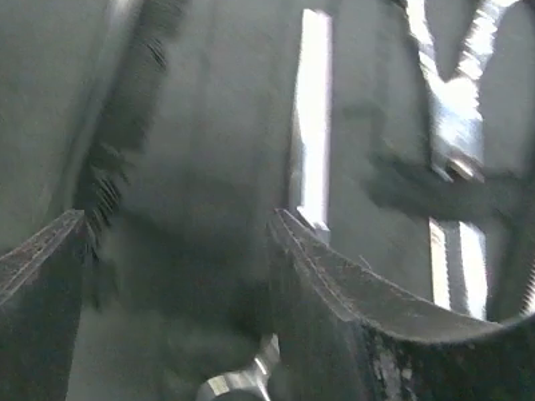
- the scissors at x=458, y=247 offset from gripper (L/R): 9.1 cm to the right
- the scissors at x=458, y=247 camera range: 17.0 cm
